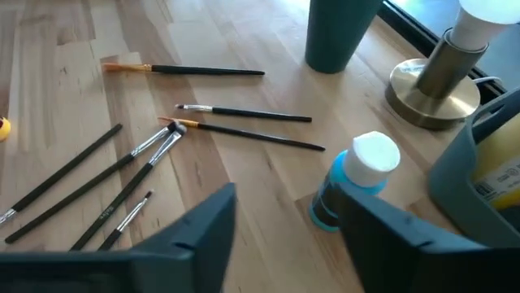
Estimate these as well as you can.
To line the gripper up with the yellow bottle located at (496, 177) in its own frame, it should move 16cm right and 3cm down.
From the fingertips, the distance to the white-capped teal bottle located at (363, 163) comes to 5cm.
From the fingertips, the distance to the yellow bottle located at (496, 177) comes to 17cm.
